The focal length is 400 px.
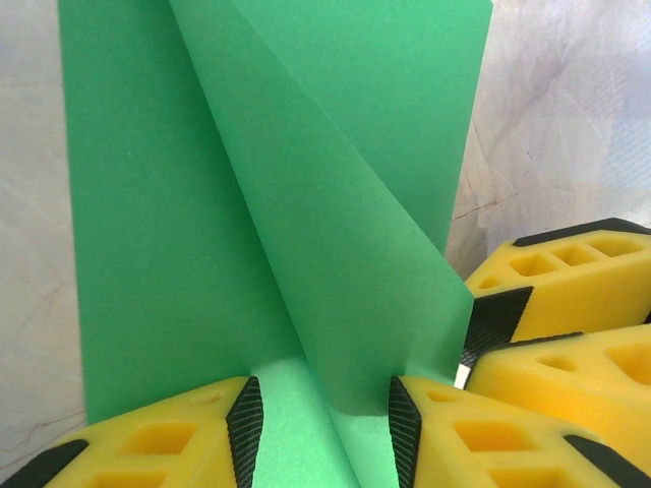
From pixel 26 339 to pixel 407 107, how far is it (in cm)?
9.2

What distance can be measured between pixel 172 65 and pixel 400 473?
0.090 m

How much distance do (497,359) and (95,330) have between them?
0.076 metres

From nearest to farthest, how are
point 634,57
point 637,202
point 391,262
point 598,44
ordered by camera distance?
point 391,262, point 598,44, point 634,57, point 637,202

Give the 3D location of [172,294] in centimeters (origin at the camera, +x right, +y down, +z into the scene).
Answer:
(-2.8, 0.9, 7.5)

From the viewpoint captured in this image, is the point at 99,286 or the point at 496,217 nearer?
the point at 99,286

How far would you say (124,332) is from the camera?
72mm

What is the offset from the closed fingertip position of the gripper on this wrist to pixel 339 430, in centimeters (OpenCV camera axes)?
(0.4, 1.3, 1.1)

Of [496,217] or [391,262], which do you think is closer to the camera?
[391,262]

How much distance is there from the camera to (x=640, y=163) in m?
0.206

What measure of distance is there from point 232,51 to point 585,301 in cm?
10.0

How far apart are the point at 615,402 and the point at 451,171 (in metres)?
0.070

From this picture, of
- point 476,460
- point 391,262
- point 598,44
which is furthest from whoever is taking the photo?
point 598,44

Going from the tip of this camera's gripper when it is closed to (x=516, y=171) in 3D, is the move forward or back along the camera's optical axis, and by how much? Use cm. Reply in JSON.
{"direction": "forward", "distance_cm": 4.4}

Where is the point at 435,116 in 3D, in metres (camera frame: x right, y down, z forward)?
(0.031, -0.034, 0.105)

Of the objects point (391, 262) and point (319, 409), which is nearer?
point (391, 262)

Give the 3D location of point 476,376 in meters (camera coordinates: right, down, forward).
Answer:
(0.032, 0.027, 0.081)

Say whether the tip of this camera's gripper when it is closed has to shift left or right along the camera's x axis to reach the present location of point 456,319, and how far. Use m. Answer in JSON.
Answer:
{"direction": "right", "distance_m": 0.030}

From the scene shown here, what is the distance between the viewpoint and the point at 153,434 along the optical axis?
2.70 inches

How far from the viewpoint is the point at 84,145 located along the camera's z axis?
0.061m

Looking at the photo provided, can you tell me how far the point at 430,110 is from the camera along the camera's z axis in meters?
0.104

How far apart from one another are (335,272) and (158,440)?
4.4 centimetres

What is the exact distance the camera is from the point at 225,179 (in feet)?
0.246

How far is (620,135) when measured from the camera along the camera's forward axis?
0.597 ft

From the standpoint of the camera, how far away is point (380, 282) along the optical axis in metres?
0.081

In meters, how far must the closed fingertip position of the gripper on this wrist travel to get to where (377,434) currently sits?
0.021

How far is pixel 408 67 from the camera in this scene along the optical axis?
9.5 cm
